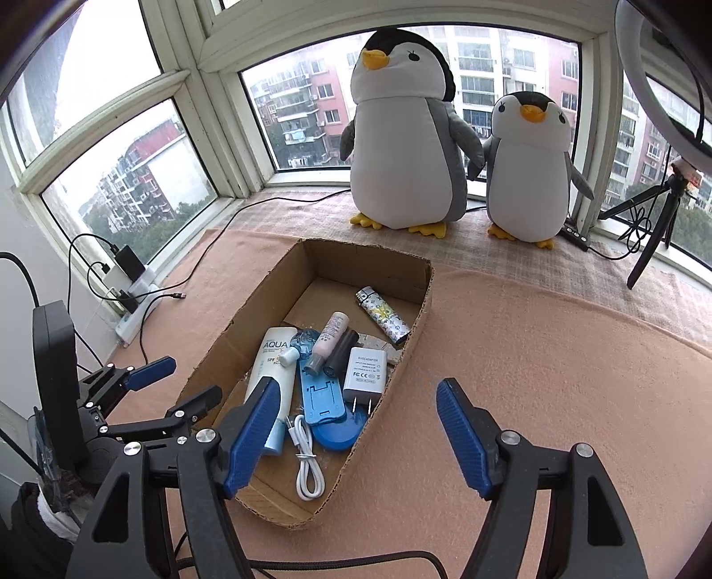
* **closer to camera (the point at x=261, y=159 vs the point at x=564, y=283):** the point at x=564, y=283
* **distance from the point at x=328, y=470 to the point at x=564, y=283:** 34.9cm
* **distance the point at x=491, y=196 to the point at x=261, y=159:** 50.7cm
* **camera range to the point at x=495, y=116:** 24.7cm
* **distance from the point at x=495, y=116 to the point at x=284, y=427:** 41.7cm
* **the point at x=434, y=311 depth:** 29.4cm
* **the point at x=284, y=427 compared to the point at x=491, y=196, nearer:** the point at x=284, y=427
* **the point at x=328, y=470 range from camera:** 20.6cm
